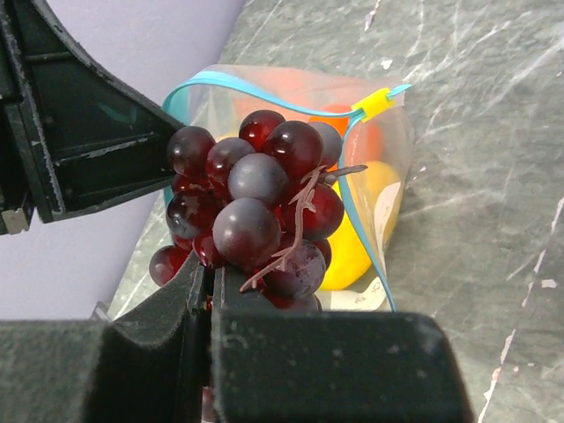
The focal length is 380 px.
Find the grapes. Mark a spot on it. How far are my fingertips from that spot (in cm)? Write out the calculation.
Where the fingertips would meet: at (216, 258), depth ≈ 14.9 cm
Grapes: at (253, 204), depth ≈ 11.3 cm
Forward = object depth - fingertip depth = 11.3 - 14.9 = -3.6 cm
Right of the fingertips ≈ 1.2 cm
Down from the fingertips ≈ -2.0 cm
Distance = √(forward² + right² + down²) = √((-3.6)² + 1.2² + (-2.0)²) = 4.3 cm
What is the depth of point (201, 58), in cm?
66.1
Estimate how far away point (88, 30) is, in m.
0.538
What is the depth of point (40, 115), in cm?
14.0
